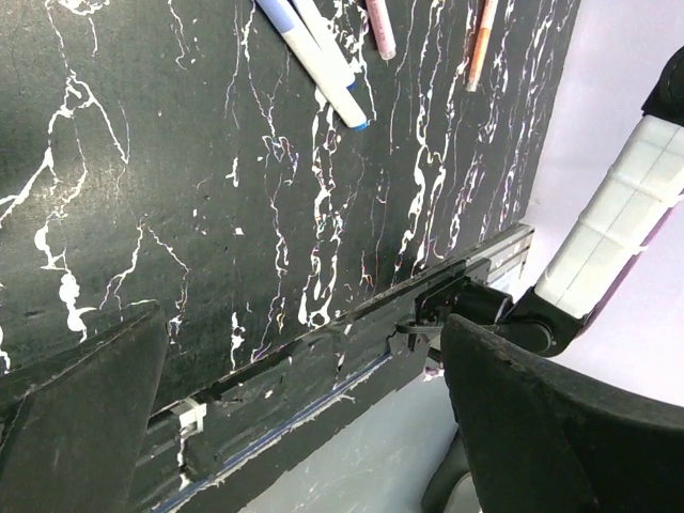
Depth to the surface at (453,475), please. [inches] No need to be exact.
31
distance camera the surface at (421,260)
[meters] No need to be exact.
0.48
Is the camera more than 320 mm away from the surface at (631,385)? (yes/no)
Yes.
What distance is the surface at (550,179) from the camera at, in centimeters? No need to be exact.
75
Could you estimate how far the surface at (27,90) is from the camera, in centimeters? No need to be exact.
16
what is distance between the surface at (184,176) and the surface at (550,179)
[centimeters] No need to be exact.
67
